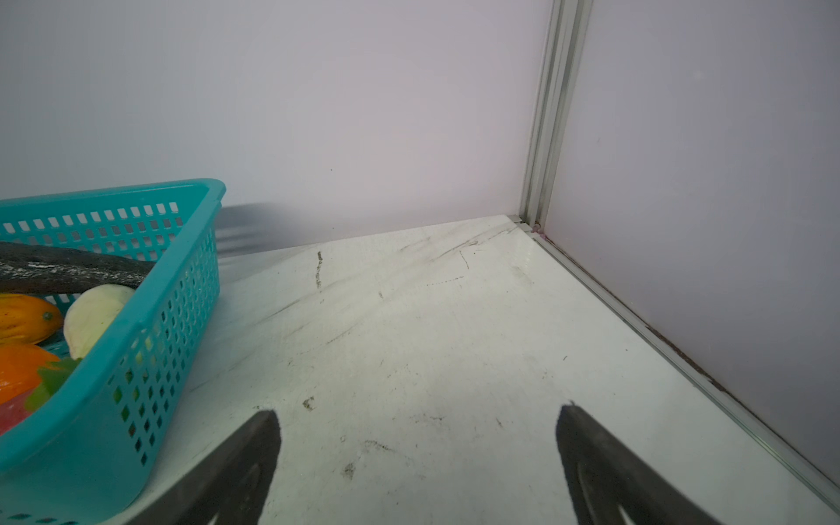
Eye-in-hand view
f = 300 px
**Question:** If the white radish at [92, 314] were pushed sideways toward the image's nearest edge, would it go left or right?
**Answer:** Left.

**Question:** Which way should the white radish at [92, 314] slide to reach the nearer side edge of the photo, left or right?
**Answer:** Left.

